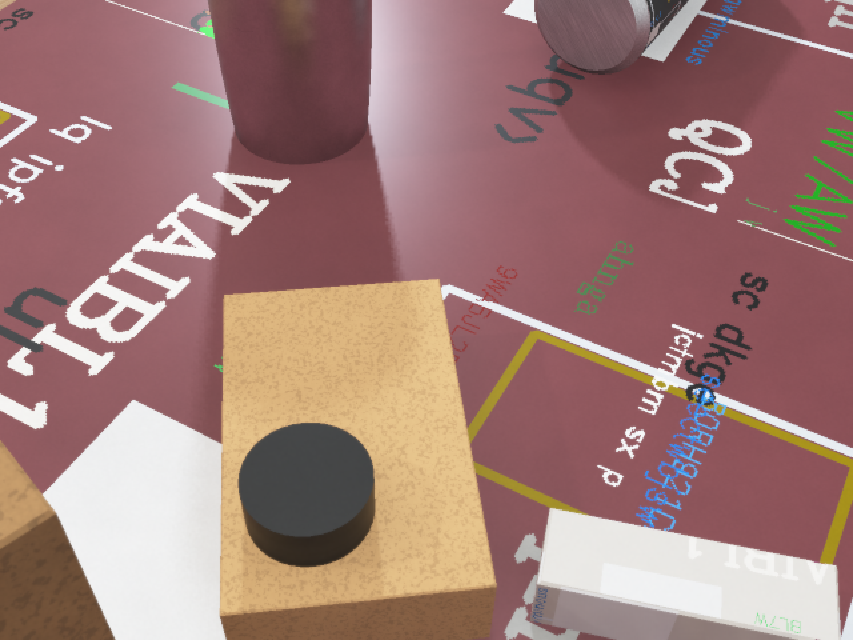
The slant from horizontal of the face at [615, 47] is 90°.
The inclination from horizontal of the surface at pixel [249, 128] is 85°.
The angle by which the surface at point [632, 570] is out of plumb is 90°.
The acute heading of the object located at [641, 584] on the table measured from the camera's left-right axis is 13°.
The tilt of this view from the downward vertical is 42°.
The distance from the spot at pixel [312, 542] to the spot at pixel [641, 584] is 8.4 cm.
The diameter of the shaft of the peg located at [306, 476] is 3.3 cm.
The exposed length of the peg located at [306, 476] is 1.4 cm.
